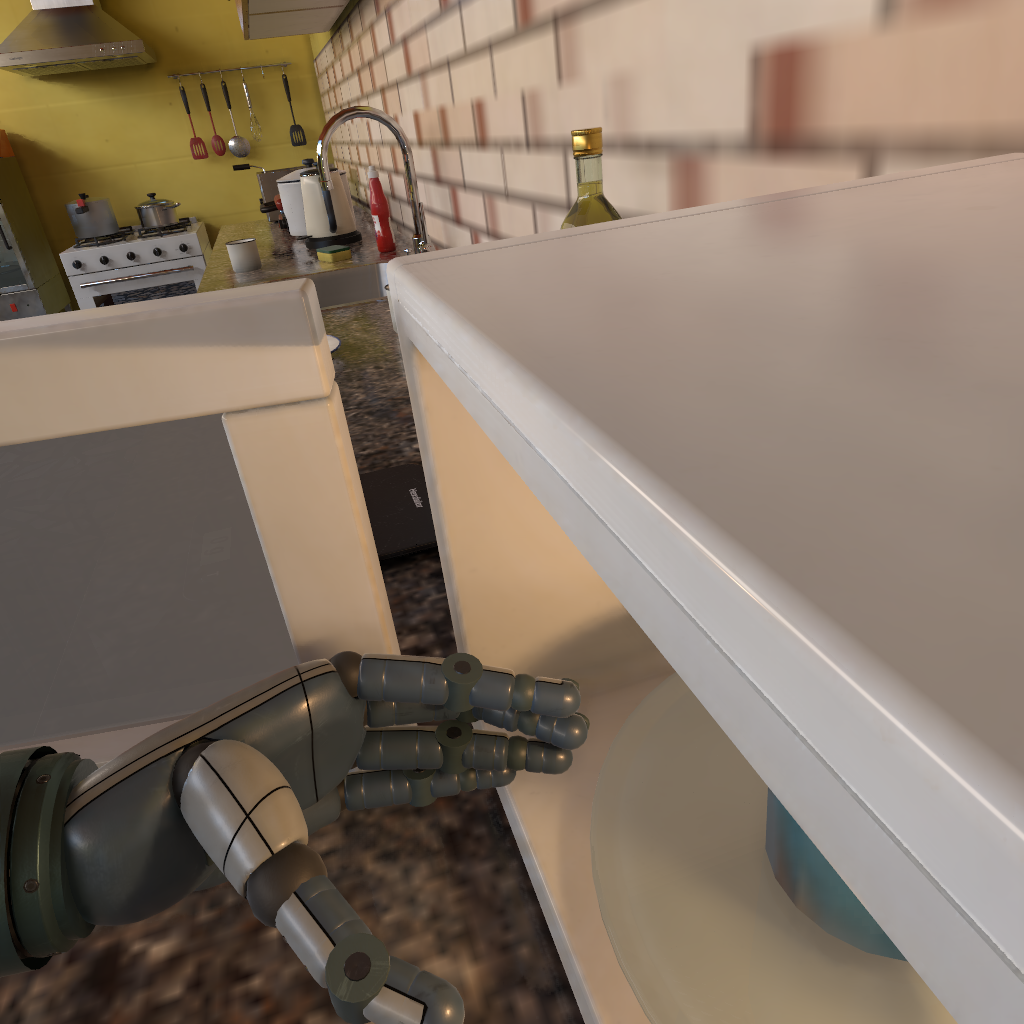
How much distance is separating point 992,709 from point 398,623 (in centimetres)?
50.6

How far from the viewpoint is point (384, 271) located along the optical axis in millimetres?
2009

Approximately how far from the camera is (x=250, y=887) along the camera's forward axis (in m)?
0.214

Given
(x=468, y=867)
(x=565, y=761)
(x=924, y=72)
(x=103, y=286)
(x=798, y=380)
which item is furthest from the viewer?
(x=103, y=286)

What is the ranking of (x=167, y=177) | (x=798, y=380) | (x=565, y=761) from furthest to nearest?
1. (x=167, y=177)
2. (x=565, y=761)
3. (x=798, y=380)

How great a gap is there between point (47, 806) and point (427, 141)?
185.7 cm

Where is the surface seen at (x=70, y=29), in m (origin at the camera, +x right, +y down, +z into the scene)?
(-1.905, -2.082, 3.269)

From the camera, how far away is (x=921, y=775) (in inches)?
2.46

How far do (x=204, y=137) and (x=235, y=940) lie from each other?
438.6 centimetres

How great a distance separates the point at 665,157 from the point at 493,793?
0.654 m

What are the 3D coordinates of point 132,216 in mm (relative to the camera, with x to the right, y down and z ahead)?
(-1978, -1541, 3950)

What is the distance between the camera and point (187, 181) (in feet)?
12.983

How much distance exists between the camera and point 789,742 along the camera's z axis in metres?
0.081

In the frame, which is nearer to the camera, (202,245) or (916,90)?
(916,90)

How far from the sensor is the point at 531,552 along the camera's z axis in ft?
1.195

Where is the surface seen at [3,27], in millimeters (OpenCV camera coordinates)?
(-2341, -2231, 3489)

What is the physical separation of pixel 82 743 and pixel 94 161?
4330 mm

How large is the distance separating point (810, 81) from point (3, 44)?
3.902m

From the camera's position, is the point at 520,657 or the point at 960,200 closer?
the point at 960,200

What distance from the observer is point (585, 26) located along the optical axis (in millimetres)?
875

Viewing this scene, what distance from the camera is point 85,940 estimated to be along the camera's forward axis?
355 millimetres

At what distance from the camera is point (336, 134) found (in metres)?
3.678

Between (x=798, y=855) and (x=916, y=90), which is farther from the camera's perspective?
(x=916, y=90)
